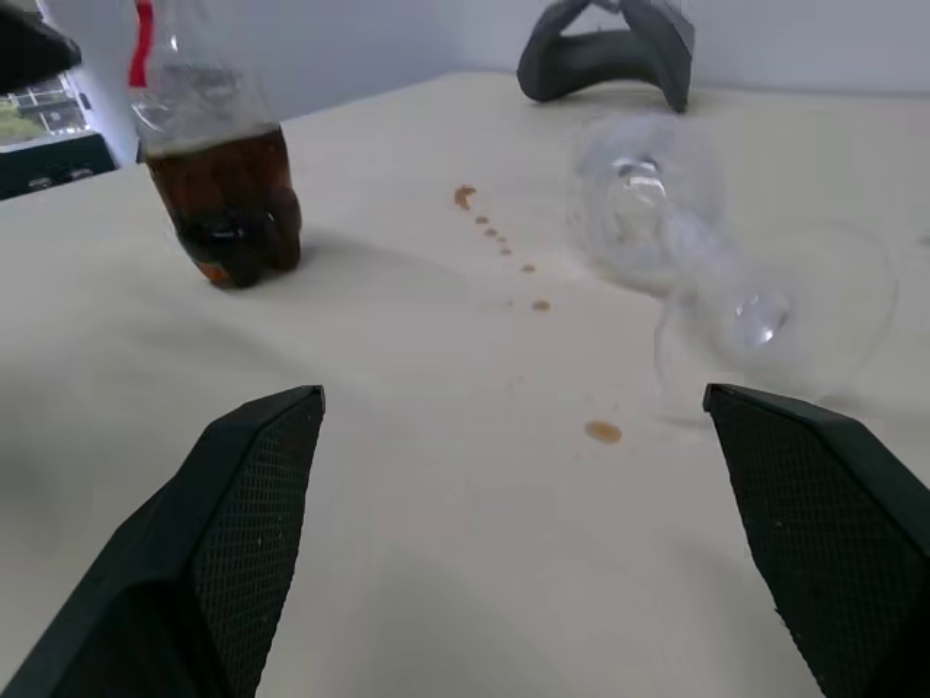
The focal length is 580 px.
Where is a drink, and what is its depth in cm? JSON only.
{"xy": [227, 195], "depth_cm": 27.5}
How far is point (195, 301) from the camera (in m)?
0.292
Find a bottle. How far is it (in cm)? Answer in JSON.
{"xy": [214, 149], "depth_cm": 26.3}
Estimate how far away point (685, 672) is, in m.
0.111
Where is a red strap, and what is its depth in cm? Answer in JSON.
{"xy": [143, 32], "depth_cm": 23.8}
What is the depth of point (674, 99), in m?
0.475
